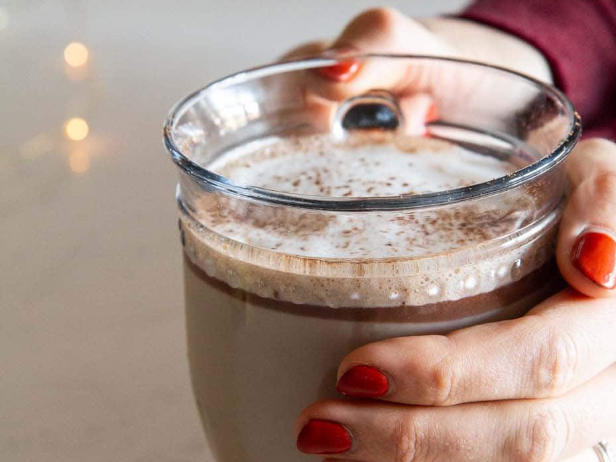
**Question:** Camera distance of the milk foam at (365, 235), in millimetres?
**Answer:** Depth: 440mm.

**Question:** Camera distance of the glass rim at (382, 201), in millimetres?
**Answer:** Depth: 421mm.

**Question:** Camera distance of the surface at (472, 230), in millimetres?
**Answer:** Depth: 444mm.

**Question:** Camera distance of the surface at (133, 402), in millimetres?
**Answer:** Depth: 577mm.

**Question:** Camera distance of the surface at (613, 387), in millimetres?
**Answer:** Depth: 476mm.

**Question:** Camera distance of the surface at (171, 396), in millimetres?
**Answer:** Depth: 582mm.

